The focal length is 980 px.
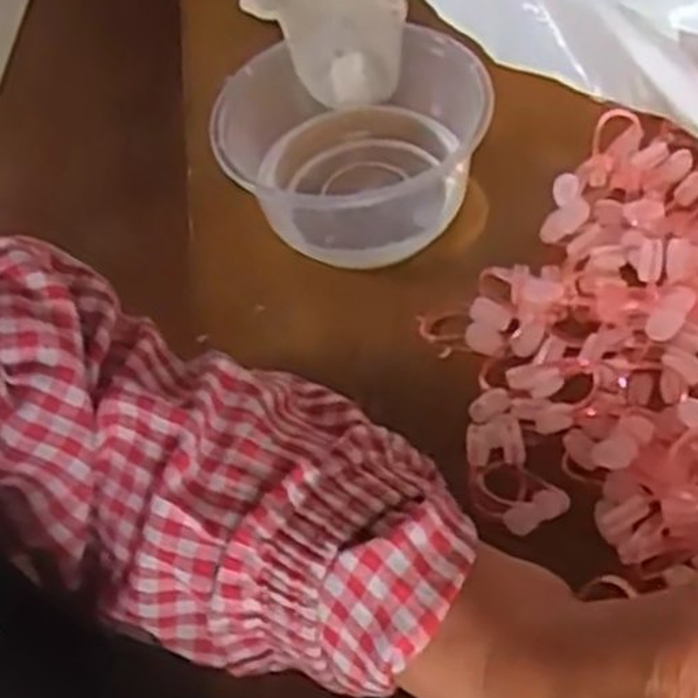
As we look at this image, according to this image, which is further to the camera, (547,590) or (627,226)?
(627,226)

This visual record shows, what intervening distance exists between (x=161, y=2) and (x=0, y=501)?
0.878m

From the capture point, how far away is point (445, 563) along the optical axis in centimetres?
28.1

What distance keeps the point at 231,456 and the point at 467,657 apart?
0.334 ft

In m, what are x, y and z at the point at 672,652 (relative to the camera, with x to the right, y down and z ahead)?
(0.077, 0.072, 0.225)

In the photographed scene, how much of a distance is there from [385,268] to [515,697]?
9.26 inches

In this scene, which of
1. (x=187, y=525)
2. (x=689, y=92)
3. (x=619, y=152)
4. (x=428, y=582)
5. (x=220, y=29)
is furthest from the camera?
(x=220, y=29)

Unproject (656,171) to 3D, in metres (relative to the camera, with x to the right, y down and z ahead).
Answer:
(0.136, -0.079, 0.432)

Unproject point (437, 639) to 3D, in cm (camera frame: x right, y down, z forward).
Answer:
(2.5, 8.2, 27.1)

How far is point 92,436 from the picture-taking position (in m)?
0.316

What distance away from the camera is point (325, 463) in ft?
1.028

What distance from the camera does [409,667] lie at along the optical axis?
275 millimetres

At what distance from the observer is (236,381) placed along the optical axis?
0.336m

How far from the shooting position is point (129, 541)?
12.90 inches

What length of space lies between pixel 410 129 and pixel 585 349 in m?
0.138

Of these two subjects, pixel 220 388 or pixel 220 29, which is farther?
pixel 220 29

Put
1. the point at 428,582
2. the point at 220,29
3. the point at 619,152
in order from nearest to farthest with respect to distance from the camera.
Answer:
1. the point at 428,582
2. the point at 619,152
3. the point at 220,29

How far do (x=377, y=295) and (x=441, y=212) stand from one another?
0.047 meters

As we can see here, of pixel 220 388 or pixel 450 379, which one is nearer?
pixel 220 388

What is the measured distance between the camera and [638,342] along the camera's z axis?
375 millimetres

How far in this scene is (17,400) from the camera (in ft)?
0.982

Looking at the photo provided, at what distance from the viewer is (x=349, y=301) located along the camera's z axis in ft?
1.441

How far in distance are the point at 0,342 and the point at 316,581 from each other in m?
0.120
